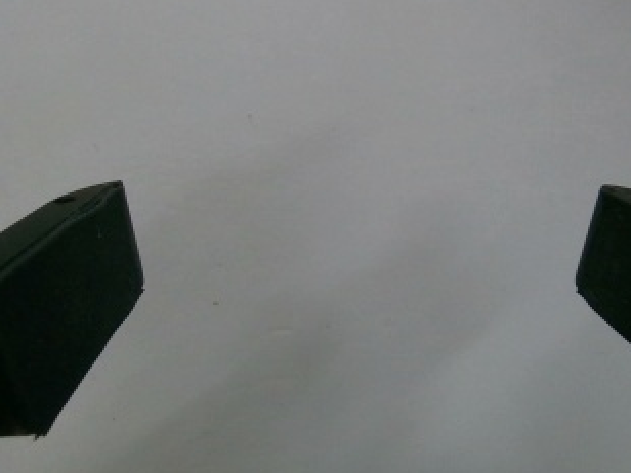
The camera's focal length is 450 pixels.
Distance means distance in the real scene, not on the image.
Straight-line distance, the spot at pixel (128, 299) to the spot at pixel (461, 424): 11 centimetres.
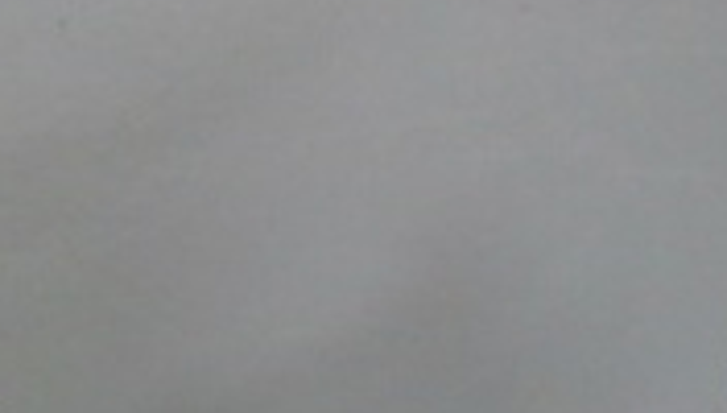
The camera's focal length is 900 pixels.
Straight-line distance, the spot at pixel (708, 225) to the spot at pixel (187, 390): 11 centimetres.
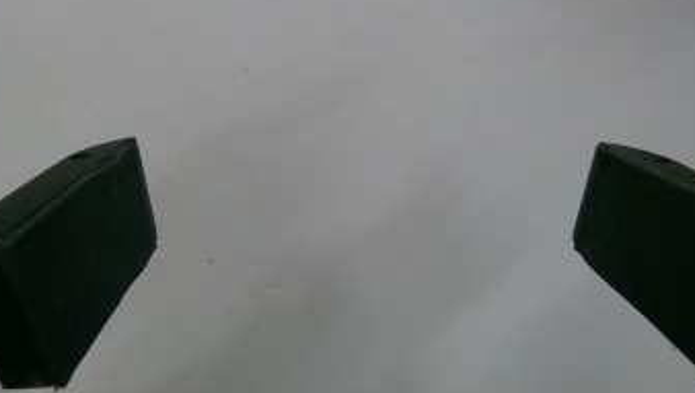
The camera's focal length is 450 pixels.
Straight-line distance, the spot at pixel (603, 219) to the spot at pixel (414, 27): 15 centimetres.
